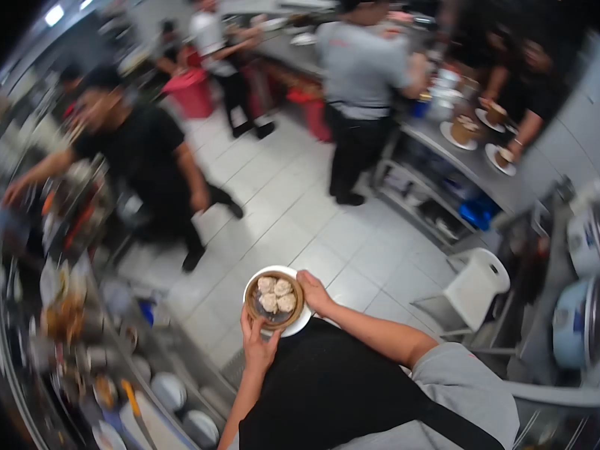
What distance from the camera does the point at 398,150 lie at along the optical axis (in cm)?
127.4

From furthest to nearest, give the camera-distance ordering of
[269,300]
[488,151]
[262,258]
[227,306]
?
[262,258] > [227,306] > [488,151] > [269,300]

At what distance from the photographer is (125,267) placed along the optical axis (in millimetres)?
1404

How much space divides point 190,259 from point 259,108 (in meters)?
1.368

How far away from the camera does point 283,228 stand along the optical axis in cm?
164.8

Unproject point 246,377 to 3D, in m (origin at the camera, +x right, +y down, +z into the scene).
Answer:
(-0.129, 0.351, 0.439)

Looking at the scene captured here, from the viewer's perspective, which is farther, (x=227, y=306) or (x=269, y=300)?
(x=227, y=306)

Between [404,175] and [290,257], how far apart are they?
3.059 feet

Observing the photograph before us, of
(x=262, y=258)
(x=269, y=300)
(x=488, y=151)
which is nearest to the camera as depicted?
(x=269, y=300)

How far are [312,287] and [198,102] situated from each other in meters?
2.041

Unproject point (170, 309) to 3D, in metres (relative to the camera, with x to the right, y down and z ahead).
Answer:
(-0.890, 0.559, 1.303)

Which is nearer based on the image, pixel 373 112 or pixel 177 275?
pixel 373 112

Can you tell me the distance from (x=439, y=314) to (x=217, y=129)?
7.446ft

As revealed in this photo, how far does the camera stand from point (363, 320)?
47.6cm

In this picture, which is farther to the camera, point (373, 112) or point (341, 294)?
point (341, 294)

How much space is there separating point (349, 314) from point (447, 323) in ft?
3.927

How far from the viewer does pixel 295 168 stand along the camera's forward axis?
1.816 m

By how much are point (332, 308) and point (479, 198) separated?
1028mm

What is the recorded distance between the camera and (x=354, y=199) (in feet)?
5.158

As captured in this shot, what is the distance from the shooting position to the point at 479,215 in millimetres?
947

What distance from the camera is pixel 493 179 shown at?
0.798m

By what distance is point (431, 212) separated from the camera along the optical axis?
4.498ft

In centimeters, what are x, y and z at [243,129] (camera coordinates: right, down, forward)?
(-51.0, -86.1, 189.3)
